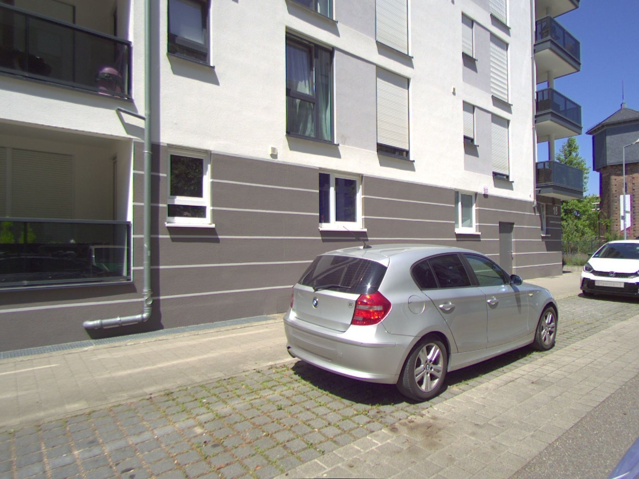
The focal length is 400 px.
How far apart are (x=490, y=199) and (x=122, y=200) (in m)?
11.2

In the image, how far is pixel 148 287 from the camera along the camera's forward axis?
652 cm

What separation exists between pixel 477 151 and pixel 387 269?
10.8 metres

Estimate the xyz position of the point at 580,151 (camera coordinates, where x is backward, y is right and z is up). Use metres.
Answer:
(-27.77, 18.90, 6.18)

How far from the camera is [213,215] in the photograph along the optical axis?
7.32 m

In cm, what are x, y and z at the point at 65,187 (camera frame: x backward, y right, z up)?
(-779, -482, 96)

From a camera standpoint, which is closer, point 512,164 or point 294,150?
point 294,150

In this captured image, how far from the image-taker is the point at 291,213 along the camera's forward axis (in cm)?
838

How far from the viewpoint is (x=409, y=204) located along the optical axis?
10.7 m

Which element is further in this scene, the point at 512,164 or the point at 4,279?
the point at 512,164

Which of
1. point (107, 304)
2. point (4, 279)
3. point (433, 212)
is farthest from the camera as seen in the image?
point (433, 212)

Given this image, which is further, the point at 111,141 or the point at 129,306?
the point at 111,141

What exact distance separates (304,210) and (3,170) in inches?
214

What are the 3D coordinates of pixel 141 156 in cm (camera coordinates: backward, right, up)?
(-661, -290, 131)

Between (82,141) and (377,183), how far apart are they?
6350 mm

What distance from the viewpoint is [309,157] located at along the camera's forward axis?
343 inches

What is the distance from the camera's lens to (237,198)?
7631 mm

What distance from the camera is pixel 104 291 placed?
626 centimetres

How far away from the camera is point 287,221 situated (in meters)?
8.32

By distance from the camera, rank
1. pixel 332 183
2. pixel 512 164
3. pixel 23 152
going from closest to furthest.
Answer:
pixel 23 152
pixel 332 183
pixel 512 164

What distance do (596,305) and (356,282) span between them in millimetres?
7422

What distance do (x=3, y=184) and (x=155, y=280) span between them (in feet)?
10.8

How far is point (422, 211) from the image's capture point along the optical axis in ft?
36.3
